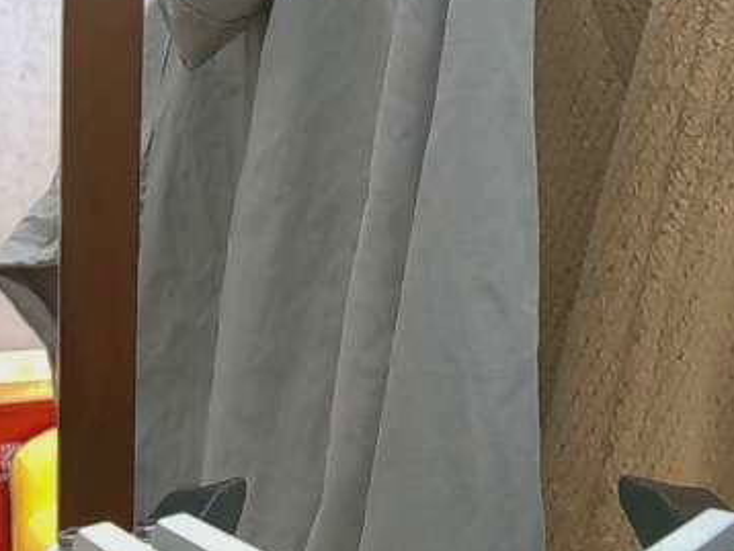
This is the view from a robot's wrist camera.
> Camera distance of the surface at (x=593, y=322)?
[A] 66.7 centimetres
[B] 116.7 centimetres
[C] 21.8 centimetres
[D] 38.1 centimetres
[C]
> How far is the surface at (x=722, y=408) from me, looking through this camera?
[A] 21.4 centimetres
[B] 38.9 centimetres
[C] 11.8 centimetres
[A]
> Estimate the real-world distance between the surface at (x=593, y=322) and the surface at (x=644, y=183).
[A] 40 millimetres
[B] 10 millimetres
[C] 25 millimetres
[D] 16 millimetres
[A]
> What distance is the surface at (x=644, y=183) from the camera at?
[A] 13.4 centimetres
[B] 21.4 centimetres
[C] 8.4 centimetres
[B]
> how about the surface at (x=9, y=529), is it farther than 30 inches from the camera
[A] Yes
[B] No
[A]
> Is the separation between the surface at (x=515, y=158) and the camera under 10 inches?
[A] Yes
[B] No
[A]
